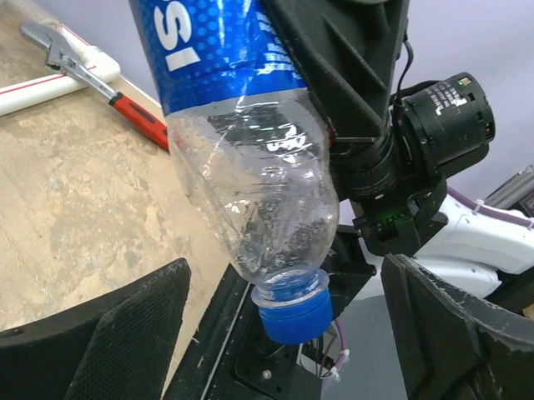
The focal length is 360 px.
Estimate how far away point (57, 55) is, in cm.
43.5
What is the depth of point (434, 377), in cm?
9.7
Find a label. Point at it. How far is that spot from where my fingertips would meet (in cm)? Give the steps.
Where the fingertips would meet: at (292, 261), depth ≈ 14.8 cm
Label: at (218, 57), depth ≈ 11.1 cm
Forward = object depth - fingertip depth = 11.1 - 14.8 = -3.7 cm
Right of the fingertips ≈ -2.1 cm
Down from the fingertips ≈ -6.9 cm
Distance = sqrt(forward^2 + right^2 + down^2) = sqrt((-3.7)^2 + (-2.1)^2 + (-6.9)^2) = 8.1 cm
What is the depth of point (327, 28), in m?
0.141
